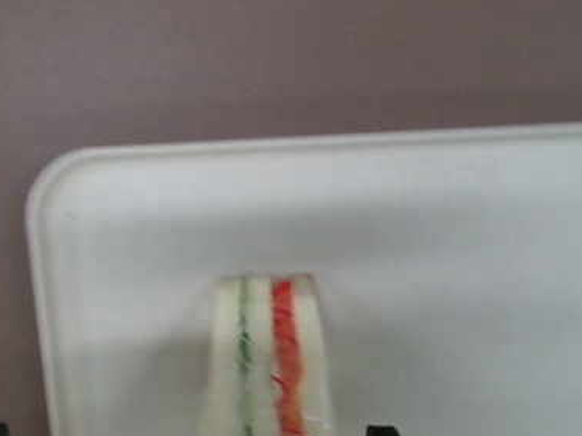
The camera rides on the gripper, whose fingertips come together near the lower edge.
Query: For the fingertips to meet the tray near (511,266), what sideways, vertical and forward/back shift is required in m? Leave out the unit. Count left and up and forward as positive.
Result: [-0.158, 0.013, 0.156]
